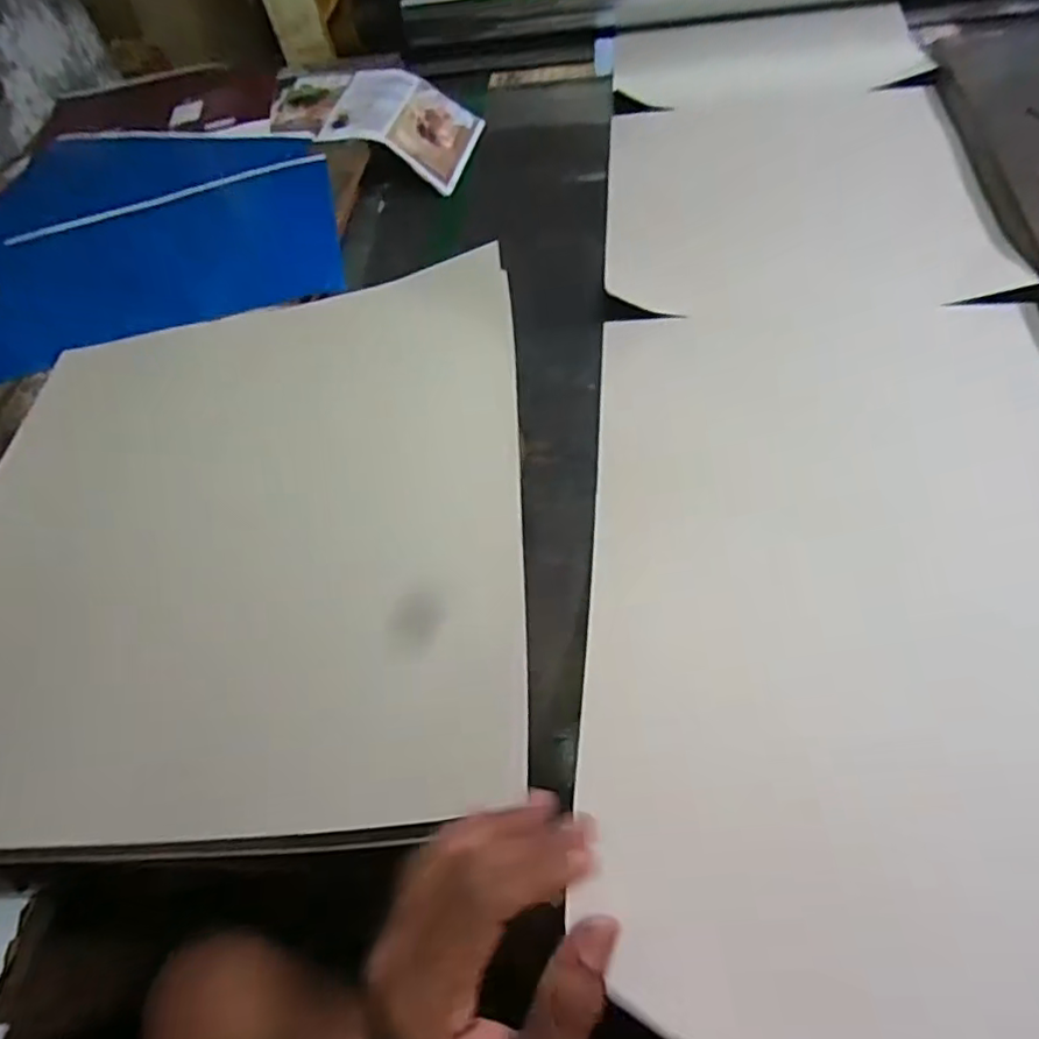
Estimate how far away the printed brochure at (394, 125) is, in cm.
99.8
